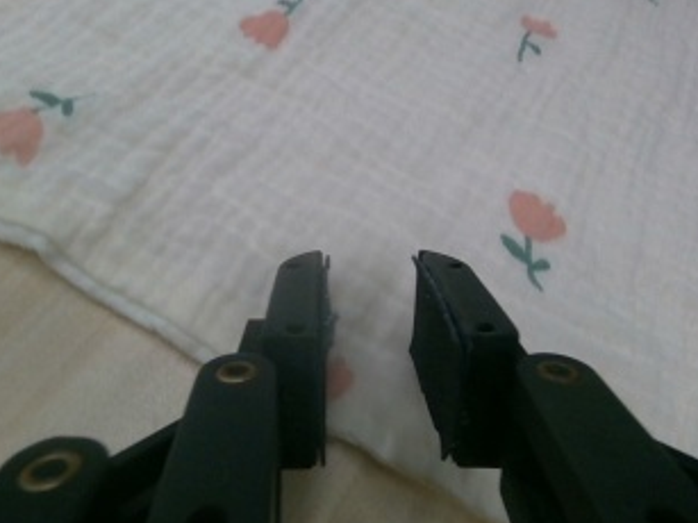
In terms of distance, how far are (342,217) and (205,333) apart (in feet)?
0.154

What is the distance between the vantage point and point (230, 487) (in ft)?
0.164

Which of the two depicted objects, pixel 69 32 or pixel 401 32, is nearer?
pixel 69 32

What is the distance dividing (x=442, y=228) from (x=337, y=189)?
0.031m

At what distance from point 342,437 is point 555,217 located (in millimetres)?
90

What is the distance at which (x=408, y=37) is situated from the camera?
0.172 metres

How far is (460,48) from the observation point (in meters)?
0.175

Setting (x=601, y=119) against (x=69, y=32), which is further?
(x=601, y=119)

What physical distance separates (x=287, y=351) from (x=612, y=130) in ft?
0.492

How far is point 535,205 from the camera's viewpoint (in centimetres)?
14.8

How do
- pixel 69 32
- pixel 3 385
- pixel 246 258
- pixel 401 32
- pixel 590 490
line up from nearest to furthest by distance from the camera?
pixel 590 490 < pixel 3 385 < pixel 246 258 < pixel 69 32 < pixel 401 32

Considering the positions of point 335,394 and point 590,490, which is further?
point 335,394

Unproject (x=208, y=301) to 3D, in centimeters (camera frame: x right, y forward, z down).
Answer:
(-3.3, 11.4, 0.9)

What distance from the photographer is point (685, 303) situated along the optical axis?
14.3cm

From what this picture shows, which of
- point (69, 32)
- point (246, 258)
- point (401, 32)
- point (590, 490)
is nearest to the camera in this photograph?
point (590, 490)

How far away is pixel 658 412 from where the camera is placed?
0.413ft

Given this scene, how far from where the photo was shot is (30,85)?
131 mm

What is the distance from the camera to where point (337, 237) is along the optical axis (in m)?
0.129

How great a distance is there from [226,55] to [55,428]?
0.373 feet

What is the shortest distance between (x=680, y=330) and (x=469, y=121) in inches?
3.33

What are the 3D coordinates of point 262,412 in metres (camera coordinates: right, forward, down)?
(-0.011, 0.061, 0.019)

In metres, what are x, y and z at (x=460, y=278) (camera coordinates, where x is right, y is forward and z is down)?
(0.019, 0.087, 0.003)

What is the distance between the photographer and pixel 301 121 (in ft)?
0.474
